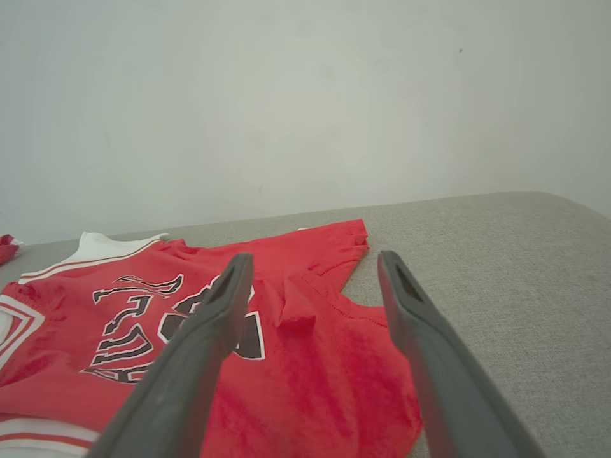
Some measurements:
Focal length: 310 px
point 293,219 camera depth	18.3 in
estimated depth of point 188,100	22.3 in
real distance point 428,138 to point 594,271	14.5 in
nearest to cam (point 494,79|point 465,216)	point 465,216
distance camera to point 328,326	8.2 in
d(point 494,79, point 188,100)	21.3 in
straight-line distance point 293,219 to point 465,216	9.3 in
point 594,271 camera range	10.5 in
